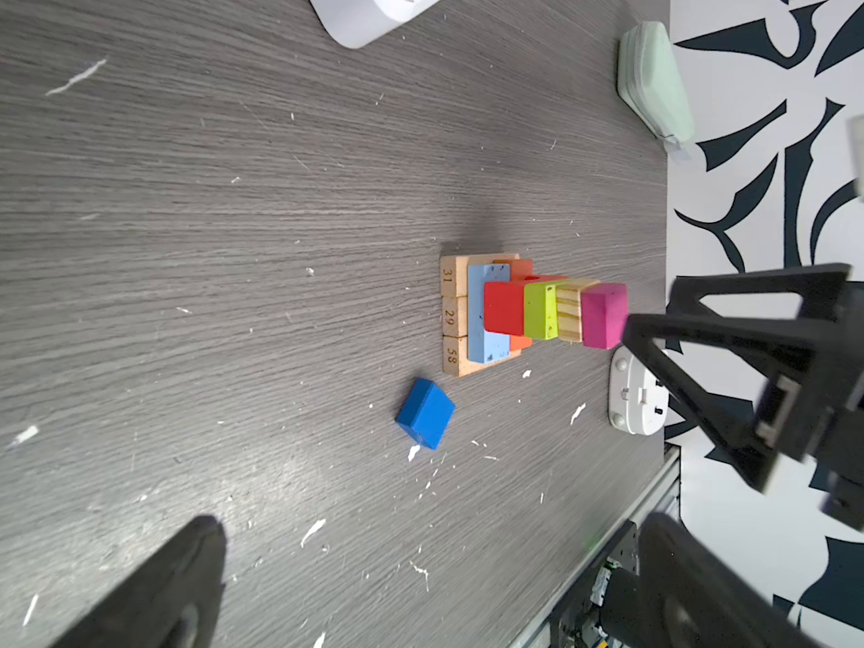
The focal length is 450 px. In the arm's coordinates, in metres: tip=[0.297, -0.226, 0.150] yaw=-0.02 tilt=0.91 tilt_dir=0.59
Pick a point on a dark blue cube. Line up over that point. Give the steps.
Dark blue cube: at (425, 412)
Going straight down, the gripper lands at: (181, 417)
Error right in the image ≈ 0.133 m
Error up in the image ≈ -0.020 m
Image right, in the arm's axes = (cos(yaw), sin(yaw)) = (cos(-0.02), sin(-0.02)) = (1.000, -0.020)
Image up, in the arm's axes = (-sin(yaw), cos(yaw)) = (0.020, 1.000)
Move = error right × image right + error up × image up = 0.133 × (1.000, -0.020) + (-0.020) × (0.020, 1.000) = (0.133, -0.023) m
Target = tip + move = (0.297, -0.226) + (0.133, -0.023) = (0.430, -0.249) m
Length of the move = √(0.133² + (-0.023)²) = 0.135 m
Lined up to begin with (within 0.02 m)? 0.135 ≥ 0.02, so no
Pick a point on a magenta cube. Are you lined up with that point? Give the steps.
Magenta cube: at (605, 308)
Going straight down, the gripper lands at: (181, 417)
Error right in the image ≈ 0.181 m
Error up in the image ≈ 0.039 m
Image right, in the arm's axes = (cos(yaw), sin(yaw)) = (cos(-0.02), sin(-0.02)) = (1.000, -0.020)
Image up, in the arm's axes = (-sin(yaw), cos(yaw)) = (0.020, 1.000)
Move = error right × image right + error up × image up = 0.181 × (1.000, -0.020) + 0.039 × (0.020, 1.000) = (0.182, 0.035) m
Target = tip + move = (0.297, -0.226) + (0.182, 0.035) = (0.479, -0.191) m
Length of the move = √(0.182² + 0.035²) = 0.185 m
Lined up (within 0.02 m)? 0.185 ≥ 0.02, so no
